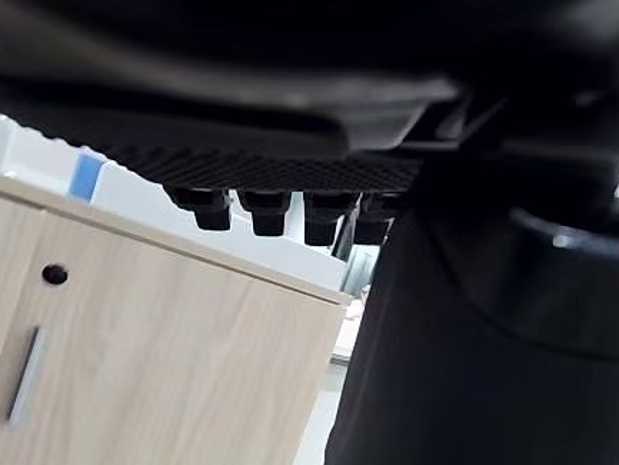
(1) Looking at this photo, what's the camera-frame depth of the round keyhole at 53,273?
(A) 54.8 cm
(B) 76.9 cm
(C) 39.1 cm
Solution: (C) 39.1 cm
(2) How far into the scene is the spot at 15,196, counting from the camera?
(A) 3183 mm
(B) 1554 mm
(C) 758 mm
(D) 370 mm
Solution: (D) 370 mm
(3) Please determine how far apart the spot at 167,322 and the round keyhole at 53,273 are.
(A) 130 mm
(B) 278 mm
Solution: (A) 130 mm
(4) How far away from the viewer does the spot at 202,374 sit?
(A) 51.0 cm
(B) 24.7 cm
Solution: (A) 51.0 cm
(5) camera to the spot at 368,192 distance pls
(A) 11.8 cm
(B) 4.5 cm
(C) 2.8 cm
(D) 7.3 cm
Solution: (D) 7.3 cm
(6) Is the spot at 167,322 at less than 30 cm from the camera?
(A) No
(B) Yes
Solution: (A) No
